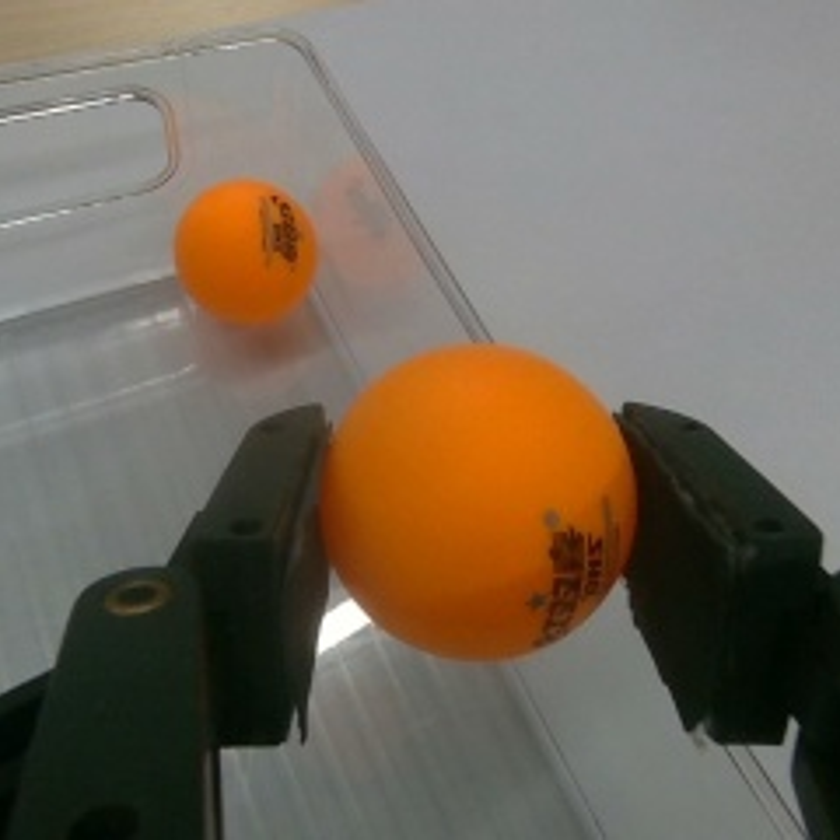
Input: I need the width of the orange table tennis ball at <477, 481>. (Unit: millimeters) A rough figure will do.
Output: 34mm
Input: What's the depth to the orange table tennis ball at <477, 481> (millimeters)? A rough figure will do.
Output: 69mm
